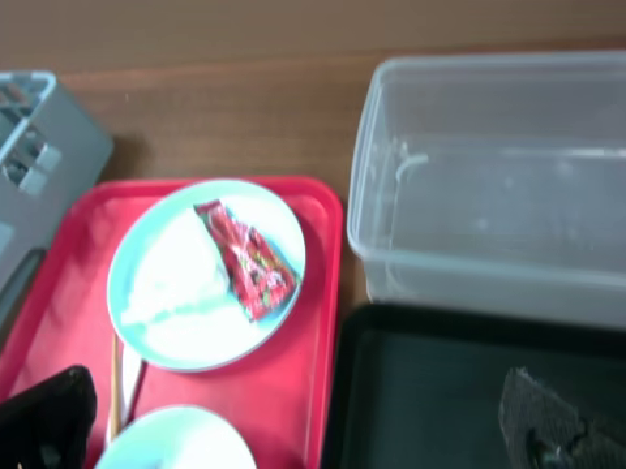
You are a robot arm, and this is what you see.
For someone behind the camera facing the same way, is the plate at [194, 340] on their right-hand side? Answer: No.
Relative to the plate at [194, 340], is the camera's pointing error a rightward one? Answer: Yes.
